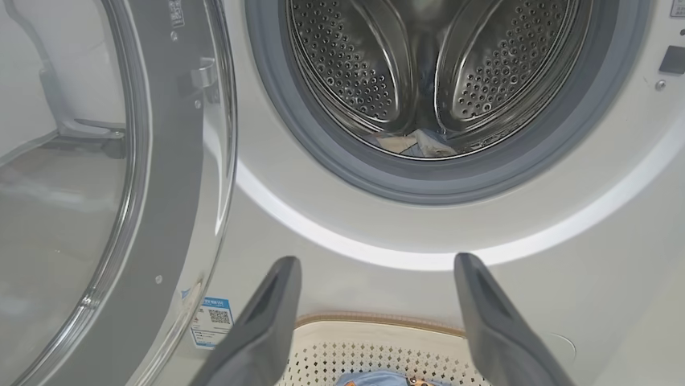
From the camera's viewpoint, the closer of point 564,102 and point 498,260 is point 564,102.
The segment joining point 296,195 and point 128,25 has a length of 224 millimeters.
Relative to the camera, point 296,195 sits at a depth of 418 millimeters.
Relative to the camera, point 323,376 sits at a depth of 508 millimeters.
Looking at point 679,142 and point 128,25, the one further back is point 679,142.
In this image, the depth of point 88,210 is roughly 229 millimeters.
